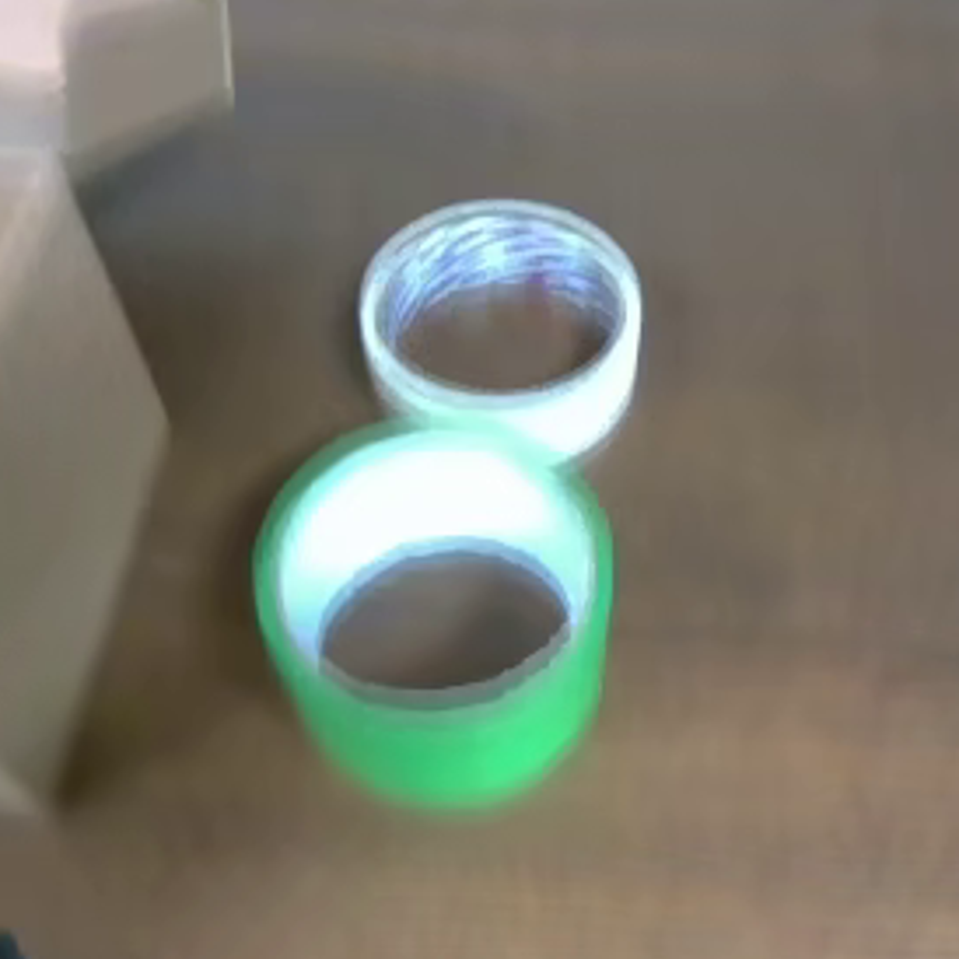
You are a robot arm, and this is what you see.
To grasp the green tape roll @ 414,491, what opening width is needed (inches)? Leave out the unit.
3.3

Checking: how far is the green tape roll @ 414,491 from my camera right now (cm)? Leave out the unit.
31.9

